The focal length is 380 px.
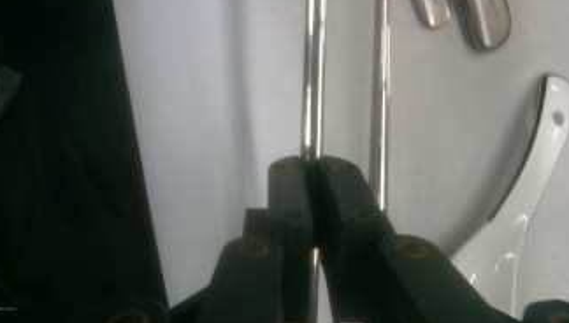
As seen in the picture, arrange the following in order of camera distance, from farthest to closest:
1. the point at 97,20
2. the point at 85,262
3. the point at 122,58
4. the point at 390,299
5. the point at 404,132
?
1. the point at 85,262
2. the point at 97,20
3. the point at 404,132
4. the point at 122,58
5. the point at 390,299

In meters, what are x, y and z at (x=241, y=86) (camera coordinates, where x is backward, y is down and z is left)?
(-0.147, -0.029, 0.017)

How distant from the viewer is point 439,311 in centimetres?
5.4

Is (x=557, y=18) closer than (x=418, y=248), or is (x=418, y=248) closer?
(x=418, y=248)

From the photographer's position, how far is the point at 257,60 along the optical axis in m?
0.147

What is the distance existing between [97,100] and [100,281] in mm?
115

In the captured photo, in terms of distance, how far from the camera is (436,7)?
0.154 metres

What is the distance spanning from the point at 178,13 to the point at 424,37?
97 millimetres

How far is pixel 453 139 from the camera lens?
6.44 inches

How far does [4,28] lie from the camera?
18.3 centimetres

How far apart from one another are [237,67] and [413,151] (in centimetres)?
8.0

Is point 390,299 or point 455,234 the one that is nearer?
point 390,299

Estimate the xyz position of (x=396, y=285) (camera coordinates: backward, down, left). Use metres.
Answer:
(-0.061, 0.020, -0.018)

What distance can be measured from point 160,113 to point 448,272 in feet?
0.381

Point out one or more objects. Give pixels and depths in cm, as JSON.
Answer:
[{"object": "metal chopstick", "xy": [313, 57], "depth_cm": 14.1}]

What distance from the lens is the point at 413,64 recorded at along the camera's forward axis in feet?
0.514

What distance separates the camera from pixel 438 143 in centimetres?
16.3

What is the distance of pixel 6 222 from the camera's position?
20.2 centimetres
